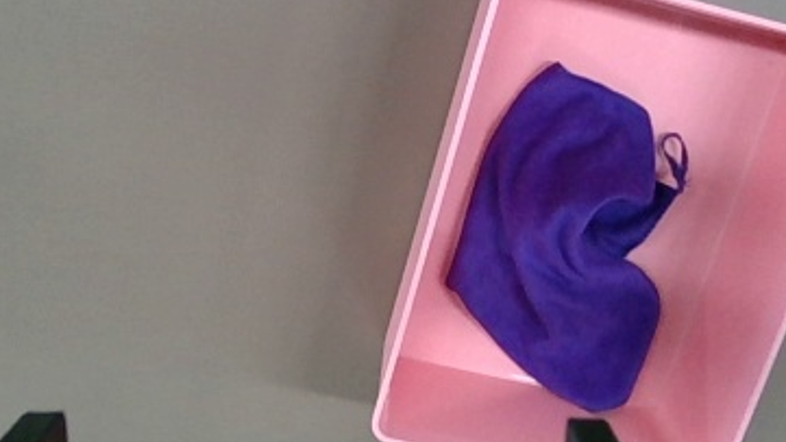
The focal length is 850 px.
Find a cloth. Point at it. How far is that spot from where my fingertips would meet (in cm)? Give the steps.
Where the fingertips would meet: at (326, 436), depth ≈ 16.4 cm
Cloth: at (571, 247), depth ≈ 57.6 cm
Ahead = object depth - fingertip depth = 57.6 - 16.4 = 41.2 cm
Right of the fingertips ≈ 14.0 cm
Down from the fingertips ≈ 2.0 cm
Total distance = √(ahead² + right² + down²) = √(41.2² + 14.0² + 2.0²) = 43.6 cm
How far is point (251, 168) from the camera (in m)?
0.601
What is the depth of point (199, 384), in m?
0.644
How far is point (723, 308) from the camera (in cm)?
60.1
